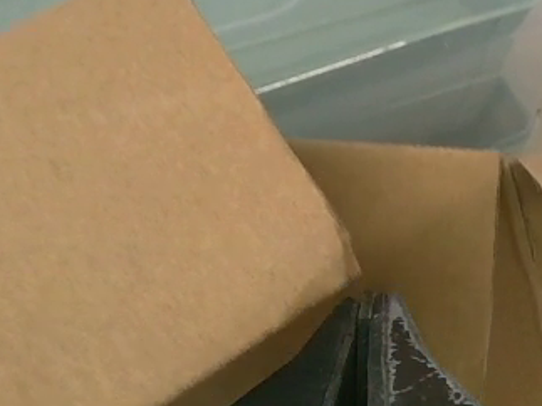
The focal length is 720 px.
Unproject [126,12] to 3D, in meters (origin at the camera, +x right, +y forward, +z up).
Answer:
(-0.026, 0.140, 0.035)

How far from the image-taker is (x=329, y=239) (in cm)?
12.2

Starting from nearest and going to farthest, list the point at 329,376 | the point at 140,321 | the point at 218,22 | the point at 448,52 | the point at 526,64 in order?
the point at 329,376 → the point at 140,321 → the point at 218,22 → the point at 448,52 → the point at 526,64

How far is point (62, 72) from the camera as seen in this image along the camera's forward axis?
0.138 metres

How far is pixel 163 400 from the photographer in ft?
0.381

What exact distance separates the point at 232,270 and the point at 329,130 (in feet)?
0.596

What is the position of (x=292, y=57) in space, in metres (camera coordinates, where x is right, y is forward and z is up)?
(0.008, 0.253, 0.051)

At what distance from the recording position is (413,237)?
14.4 centimetres

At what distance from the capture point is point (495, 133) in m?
0.362

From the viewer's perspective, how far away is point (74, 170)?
131mm

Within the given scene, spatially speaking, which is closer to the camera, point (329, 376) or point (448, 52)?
point (329, 376)

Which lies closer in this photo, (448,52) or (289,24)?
(289,24)

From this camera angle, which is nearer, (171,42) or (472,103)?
(171,42)

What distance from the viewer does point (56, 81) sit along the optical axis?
138 millimetres

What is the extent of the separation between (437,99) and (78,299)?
241 mm

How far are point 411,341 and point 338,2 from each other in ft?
0.591

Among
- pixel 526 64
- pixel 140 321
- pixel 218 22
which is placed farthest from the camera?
pixel 526 64

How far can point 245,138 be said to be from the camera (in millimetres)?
129

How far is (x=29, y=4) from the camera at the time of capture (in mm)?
260

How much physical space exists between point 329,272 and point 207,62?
4.5cm

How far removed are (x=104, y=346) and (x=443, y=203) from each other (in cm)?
6.8

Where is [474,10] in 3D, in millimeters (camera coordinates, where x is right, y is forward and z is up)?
(80, 274, 76)

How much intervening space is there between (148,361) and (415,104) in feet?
0.753
